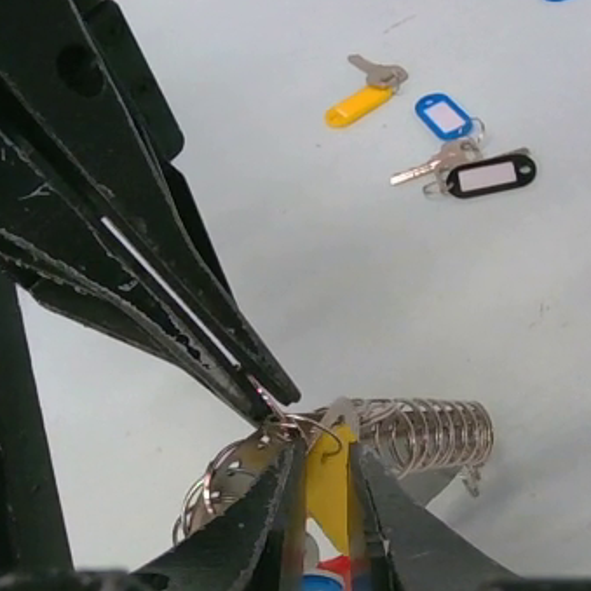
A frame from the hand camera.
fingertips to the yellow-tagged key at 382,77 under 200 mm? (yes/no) no
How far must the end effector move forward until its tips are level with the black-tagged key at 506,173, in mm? 240
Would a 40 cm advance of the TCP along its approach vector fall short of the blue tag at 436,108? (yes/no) no
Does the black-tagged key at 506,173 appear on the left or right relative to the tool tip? right
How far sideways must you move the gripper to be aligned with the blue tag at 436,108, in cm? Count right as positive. 6.6
